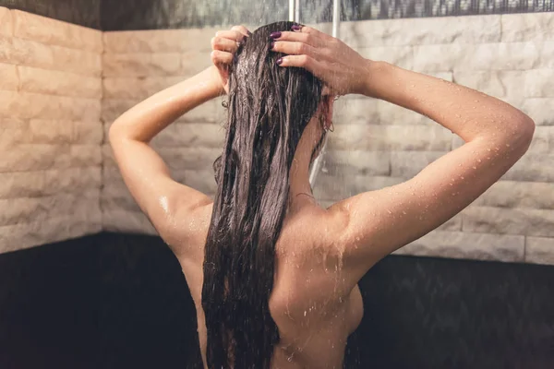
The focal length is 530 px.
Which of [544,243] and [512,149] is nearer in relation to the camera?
[512,149]

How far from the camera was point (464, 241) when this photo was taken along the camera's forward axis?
1.63 m

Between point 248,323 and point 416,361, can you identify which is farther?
point 416,361

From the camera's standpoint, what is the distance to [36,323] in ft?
5.75

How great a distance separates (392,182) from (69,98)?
1174 mm

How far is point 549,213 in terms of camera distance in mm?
1538

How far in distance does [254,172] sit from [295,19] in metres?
0.83

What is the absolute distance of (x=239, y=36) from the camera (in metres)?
1.08

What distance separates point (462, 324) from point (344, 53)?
3.34 ft

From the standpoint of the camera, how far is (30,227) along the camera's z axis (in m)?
1.75

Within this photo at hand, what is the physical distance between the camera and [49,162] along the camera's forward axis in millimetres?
1825

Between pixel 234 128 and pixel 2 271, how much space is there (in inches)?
40.9

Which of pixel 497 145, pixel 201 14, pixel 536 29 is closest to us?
pixel 497 145

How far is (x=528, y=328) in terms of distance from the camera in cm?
158

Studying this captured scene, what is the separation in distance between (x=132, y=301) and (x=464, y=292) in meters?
1.21

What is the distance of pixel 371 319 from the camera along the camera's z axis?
1.72 m

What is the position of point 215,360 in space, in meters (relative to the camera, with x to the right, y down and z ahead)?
(-0.13, 0.37, 1.11)

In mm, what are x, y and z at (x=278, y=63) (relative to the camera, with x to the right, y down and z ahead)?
(3, -231, 1010)

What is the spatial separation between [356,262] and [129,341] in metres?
1.31

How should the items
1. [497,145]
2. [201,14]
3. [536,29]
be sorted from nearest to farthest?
[497,145]
[536,29]
[201,14]

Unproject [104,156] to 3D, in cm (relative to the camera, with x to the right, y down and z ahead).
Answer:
(-67, -11, 207)

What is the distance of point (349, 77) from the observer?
40.8 inches
